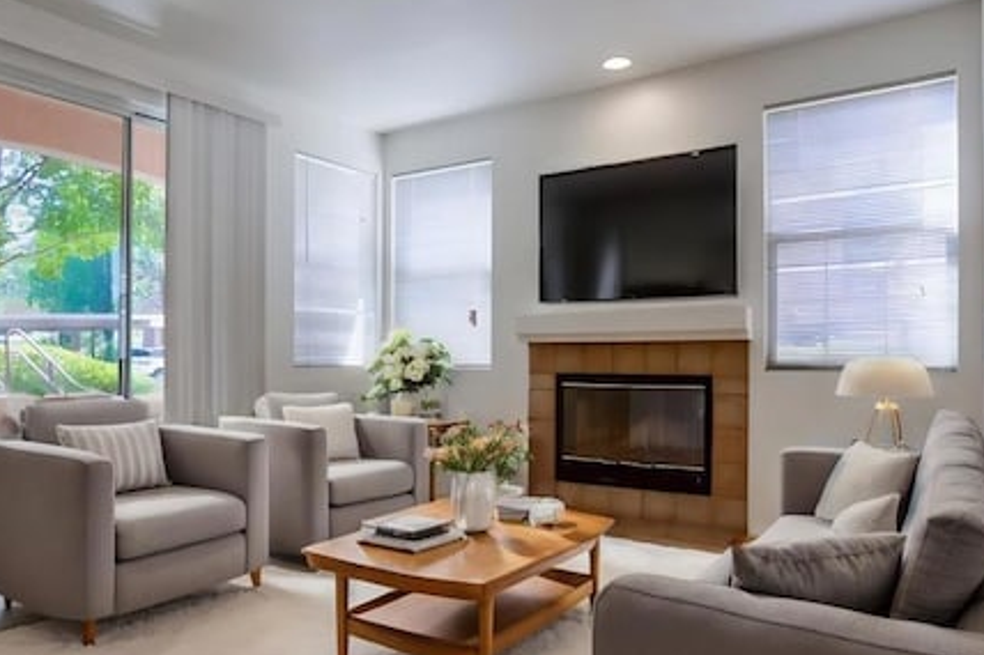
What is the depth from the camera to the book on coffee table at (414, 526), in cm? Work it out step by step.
Opposite edges: (365, 525), (452, 525)
Real size across the view ≈ 30.4 cm
Size in the image = 452 - 365 = 87 px
Focal length ≈ 780 px
Distance from the camera = focal length * real size / size in the image = 780 * 30.4 / 87 = 272.6 cm
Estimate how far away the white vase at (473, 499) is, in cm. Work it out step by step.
Opposite edges: (473, 472), (473, 533)
Real size across the view ≈ 22.4 cm
Size in the image = 533 - 472 = 61 px
Distance from the camera = focal length * real size / size in the image = 780 * 22.4 / 61 = 286.4 cm
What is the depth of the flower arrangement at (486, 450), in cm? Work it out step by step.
Opposite edges: (434, 449), (529, 449)
Real size across the view ≈ 34.8 cm
Size in the image = 529 - 434 = 95 px
Distance from the camera = focal length * real size / size in the image = 780 * 34.8 / 95 = 285.7 cm
